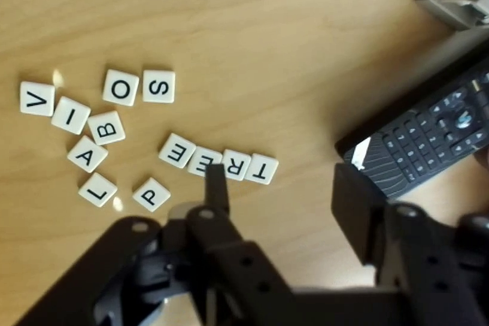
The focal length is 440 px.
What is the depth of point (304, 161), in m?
0.297
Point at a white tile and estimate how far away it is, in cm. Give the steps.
Location: (36, 93)
Edges: (19, 97), (53, 100)
Size in the image = √((53 - 19)² + (100 - 97)²) = 34 px
Actual size ≈ 1.9 cm
Distance = focal length · actual size / size in the image = 440 · 1.9 / 34 = 24.6 cm
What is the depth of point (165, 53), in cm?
25.7
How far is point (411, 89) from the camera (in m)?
0.281
